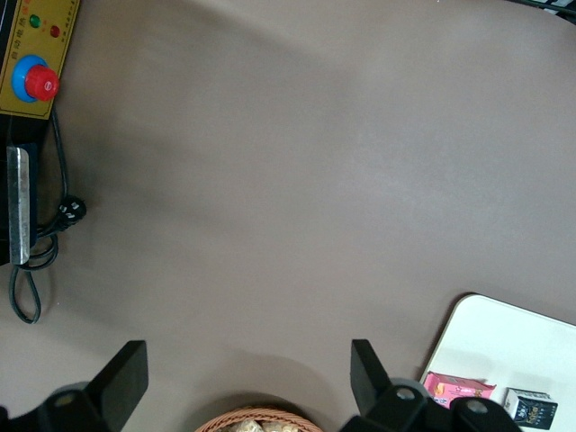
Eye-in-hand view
Q1. Would the spot at pixel x=253, y=50 be more than 90 cm from the camera in this shot? True or false?
A1. false

Q2. Would the spot at pixel x=50, y=379 be more than 100 cm from the camera in this shot? True or false?
A2. false

Q3. Would the spot at pixel x=462, y=346 be more than 81 cm from the camera in this shot? True or false?
A3. false

Q4. Would the spot at pixel x=417, y=332 be more than 74 cm from the camera in this shot? True or false?
A4. false

